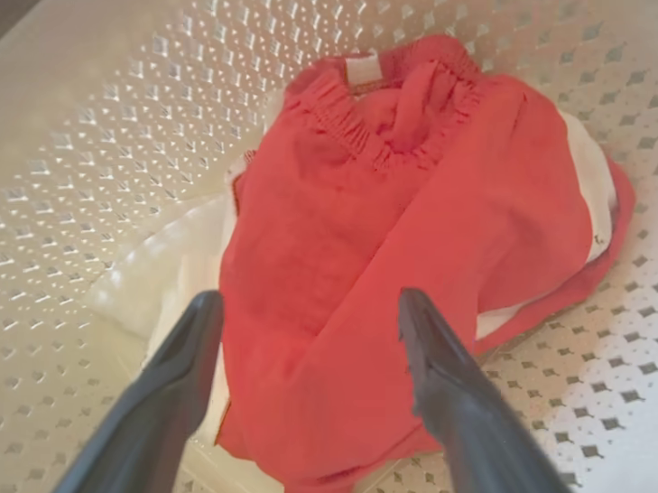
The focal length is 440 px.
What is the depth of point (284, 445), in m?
0.186
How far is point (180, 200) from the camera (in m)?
0.223
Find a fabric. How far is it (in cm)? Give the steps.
Position in the image: (410, 184)
Edge pixels: (230, 403), (534, 91)
Span in the image = sqrt((534 - 230)^2 + (403 - 91)^2) = 436 px
Real span: about 18.0 cm
Depth = focal length * real span / span in the image = 440 * 18.0 / 436 = 18.2 cm
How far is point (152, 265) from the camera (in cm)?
23.1
